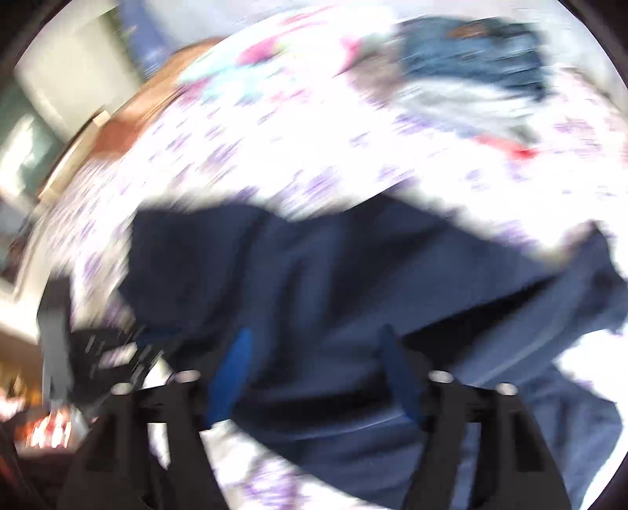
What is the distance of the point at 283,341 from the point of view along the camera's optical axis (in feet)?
0.65

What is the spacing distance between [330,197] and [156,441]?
1.180ft

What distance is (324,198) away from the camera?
264 millimetres

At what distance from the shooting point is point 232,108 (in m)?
0.38

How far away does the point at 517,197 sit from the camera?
0.21 metres

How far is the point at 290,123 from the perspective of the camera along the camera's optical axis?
0.31 meters

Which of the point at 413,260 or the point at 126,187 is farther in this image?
the point at 126,187

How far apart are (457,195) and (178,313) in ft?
1.08

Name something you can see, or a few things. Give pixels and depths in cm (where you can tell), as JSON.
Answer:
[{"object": "quilt", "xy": [235, 74], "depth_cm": 33.4}, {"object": "sheet", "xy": [274, 130], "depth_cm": 31.4}, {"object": "clothes", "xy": [472, 74]}, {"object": "pants", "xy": [314, 283], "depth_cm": 21.4}]

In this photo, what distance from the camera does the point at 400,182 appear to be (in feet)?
0.83

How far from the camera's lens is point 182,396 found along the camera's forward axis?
0.06 meters

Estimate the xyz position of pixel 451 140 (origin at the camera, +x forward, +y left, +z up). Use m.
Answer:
(0.262, -0.187, 0.175)

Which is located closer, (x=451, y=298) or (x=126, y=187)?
(x=451, y=298)

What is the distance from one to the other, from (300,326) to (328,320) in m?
0.03

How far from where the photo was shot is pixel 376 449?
0.15m

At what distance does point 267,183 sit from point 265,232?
0.08 metres

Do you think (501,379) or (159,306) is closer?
(501,379)

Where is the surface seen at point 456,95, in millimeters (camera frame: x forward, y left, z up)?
(207, -177, 217)
